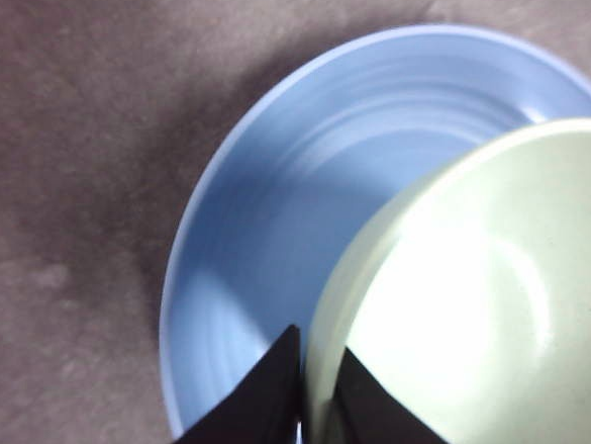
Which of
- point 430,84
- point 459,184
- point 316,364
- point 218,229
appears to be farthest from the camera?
point 430,84

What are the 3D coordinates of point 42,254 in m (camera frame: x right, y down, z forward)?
(-0.083, 0.011, 0.155)

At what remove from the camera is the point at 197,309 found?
14.9cm

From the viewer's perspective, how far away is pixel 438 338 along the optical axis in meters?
0.15

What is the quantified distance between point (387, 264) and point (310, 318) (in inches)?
1.53

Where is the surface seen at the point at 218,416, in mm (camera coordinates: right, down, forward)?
(-13, 33, 79)

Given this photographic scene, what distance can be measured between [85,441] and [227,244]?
0.08 m

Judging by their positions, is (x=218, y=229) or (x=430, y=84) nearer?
(x=218, y=229)

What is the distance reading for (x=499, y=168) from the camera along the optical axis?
128 mm

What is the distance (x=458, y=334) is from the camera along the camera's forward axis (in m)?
0.15

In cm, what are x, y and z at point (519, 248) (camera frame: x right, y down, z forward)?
(7.5, 0.9, 15.2)

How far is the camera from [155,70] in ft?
0.54

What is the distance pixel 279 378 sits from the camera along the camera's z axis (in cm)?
9.2

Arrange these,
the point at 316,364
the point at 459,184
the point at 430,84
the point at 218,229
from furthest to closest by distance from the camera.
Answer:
the point at 430,84, the point at 218,229, the point at 459,184, the point at 316,364

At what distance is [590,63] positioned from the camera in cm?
20.3

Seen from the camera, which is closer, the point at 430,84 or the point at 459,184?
the point at 459,184

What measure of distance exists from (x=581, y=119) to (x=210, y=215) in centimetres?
10.5

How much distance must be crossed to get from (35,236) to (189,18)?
0.09m

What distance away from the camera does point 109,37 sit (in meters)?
0.16

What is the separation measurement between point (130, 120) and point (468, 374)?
14.4 cm

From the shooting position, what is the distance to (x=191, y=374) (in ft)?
0.48

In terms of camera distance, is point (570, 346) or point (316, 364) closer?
point (316, 364)

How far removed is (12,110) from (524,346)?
0.616ft
